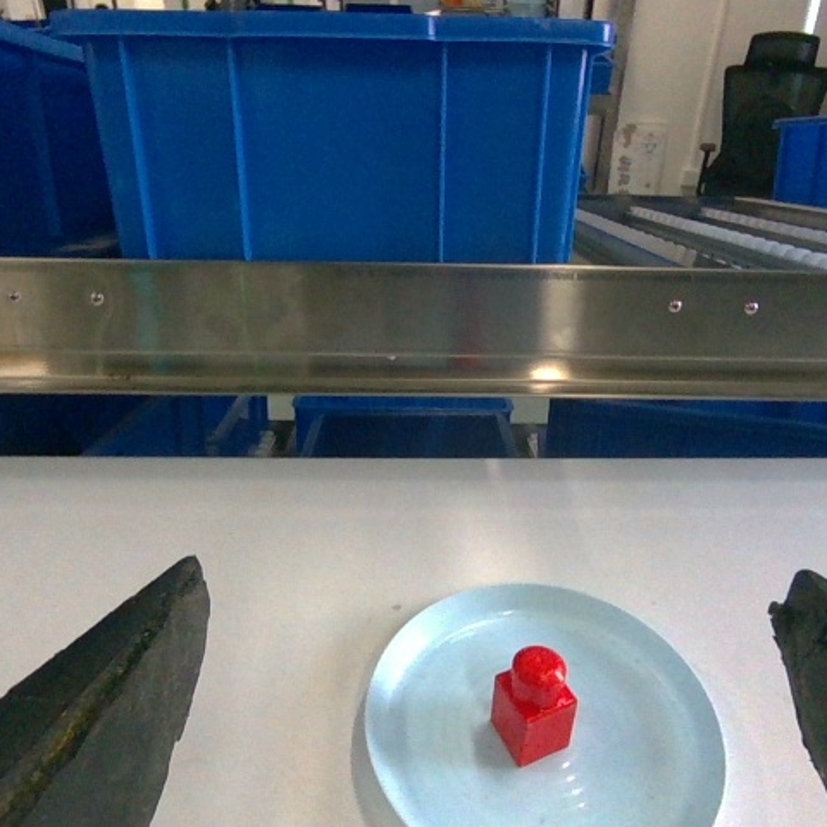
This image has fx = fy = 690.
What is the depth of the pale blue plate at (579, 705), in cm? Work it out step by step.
Physical size ≈ 18.1 cm
Edge pixels: (366, 705), (710, 705)
Apparent size = 710 − 366 = 344 px
Depth = focal length × physical size ÷ apparent size = 690 × 18.1 ÷ 344 = 36.3 cm
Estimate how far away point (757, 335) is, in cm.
50.5
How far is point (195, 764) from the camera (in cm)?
34.5
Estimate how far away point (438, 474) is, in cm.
57.2
